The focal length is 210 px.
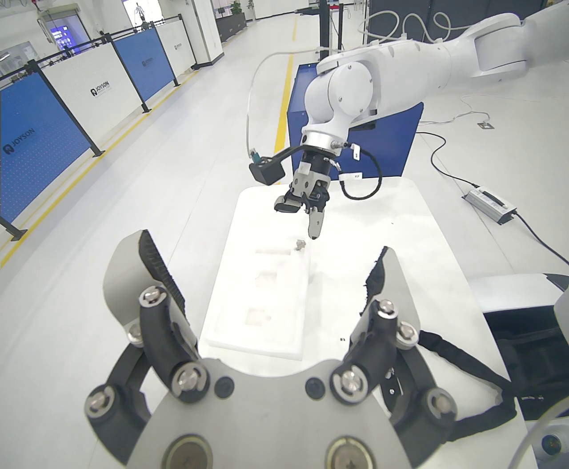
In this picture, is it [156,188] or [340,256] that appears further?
[156,188]

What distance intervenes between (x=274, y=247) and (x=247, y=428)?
0.520m

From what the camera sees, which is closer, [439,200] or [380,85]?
[380,85]

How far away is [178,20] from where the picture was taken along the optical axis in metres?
4.590

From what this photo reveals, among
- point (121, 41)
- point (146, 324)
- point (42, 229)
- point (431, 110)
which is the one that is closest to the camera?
point (146, 324)

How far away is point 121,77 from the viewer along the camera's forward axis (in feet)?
10.262

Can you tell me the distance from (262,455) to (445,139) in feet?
8.427

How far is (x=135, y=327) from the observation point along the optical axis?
0.269 ft

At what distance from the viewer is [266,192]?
77.0 centimetres

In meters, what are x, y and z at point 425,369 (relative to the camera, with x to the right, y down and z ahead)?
(0.055, 0.047, 0.073)

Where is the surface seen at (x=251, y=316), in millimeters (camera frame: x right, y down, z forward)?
(-45, 170, 458)

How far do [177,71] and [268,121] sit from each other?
373.1 centimetres

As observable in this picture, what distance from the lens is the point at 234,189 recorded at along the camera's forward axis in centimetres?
183.2

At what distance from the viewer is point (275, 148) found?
2.159 meters

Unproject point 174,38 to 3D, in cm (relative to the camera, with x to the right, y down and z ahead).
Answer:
(-219.3, -444.0, 442.0)

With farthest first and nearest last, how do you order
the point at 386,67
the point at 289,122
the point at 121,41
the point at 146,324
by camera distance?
the point at 121,41, the point at 289,122, the point at 386,67, the point at 146,324

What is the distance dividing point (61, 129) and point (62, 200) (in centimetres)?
90.3

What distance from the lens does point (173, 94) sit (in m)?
4.119

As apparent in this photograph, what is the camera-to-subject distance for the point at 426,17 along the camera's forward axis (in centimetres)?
271.3

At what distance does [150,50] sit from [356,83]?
5.312 m

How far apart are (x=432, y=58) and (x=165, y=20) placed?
253.89 inches

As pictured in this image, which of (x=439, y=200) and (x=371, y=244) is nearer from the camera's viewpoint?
(x=371, y=244)

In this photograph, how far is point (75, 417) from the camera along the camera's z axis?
0.903 meters
